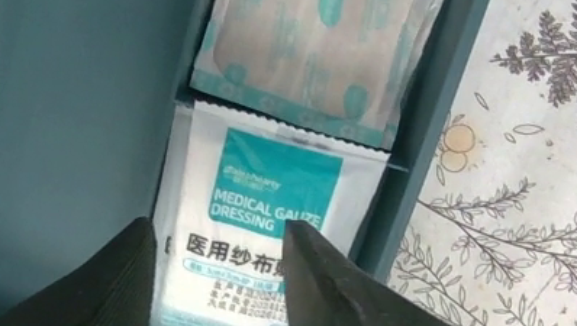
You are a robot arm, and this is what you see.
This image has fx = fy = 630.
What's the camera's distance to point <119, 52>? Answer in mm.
Approximately 208mm.
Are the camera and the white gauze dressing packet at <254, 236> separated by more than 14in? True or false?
False.
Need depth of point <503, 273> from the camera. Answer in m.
Approximately 0.225m.
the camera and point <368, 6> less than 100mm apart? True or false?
False.
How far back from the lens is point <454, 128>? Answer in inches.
Approximately 8.4in.
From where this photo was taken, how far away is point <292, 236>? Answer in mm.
Approximately 135mm.
